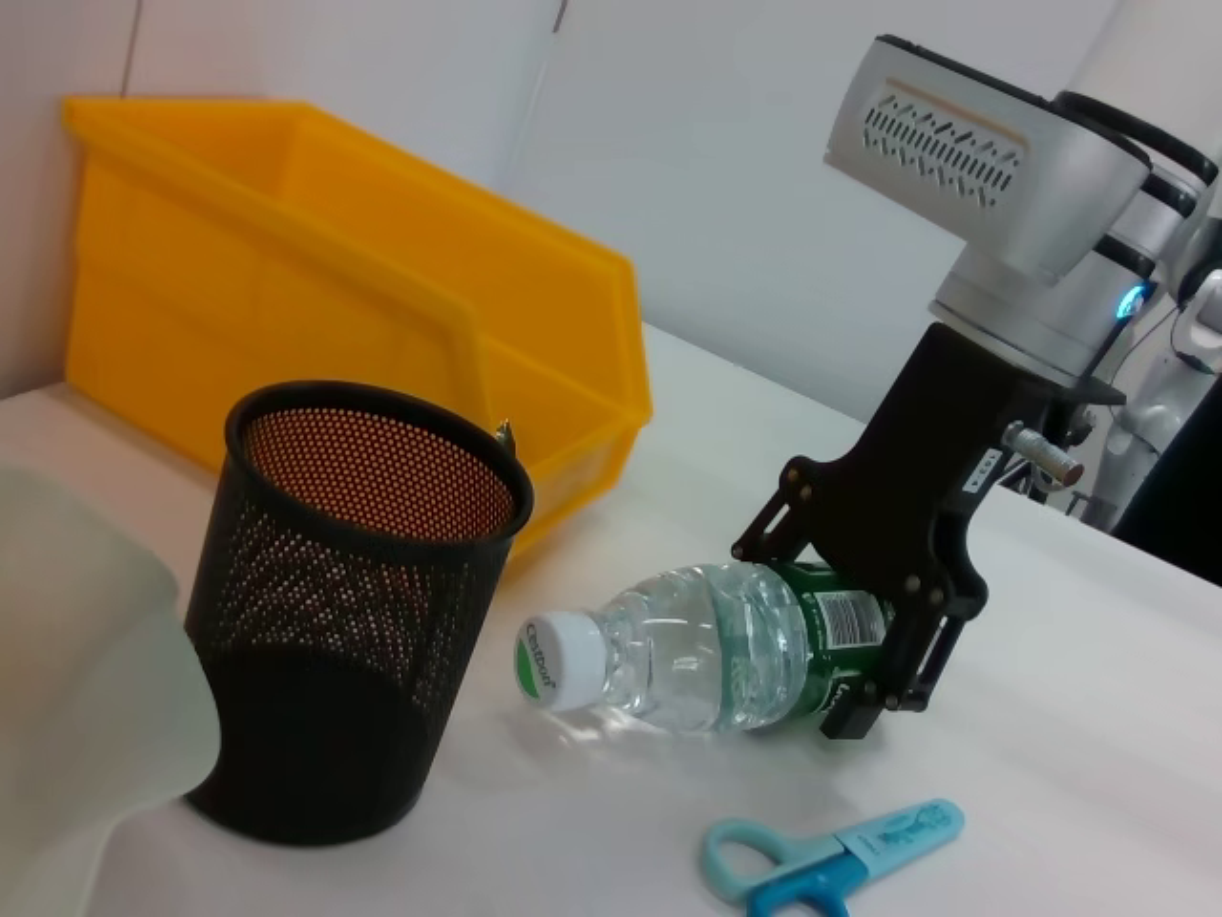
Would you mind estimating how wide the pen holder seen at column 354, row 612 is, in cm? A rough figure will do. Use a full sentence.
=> The span of the pen holder seen at column 354, row 612 from edge to edge is 8 centimetres.
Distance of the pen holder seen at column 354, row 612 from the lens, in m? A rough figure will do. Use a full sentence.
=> Along the camera's viewing axis, the pen holder seen at column 354, row 612 is 0.29 metres out.
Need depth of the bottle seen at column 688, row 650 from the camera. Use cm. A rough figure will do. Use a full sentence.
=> The distance from the camera to the bottle seen at column 688, row 650 is 40 centimetres.
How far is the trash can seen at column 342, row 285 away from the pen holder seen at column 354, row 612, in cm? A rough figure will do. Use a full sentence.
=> In the real scene, the trash can seen at column 342, row 285 and the pen holder seen at column 354, row 612 are separated by 16 centimetres, point to point.
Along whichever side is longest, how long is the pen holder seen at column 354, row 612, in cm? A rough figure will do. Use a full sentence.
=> The physical length of the pen holder seen at column 354, row 612 comes to roughly 13 centimetres.
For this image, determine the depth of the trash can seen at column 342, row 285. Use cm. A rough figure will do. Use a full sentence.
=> Measured from the camera, the trash can seen at column 342, row 285 is 41 centimetres away.
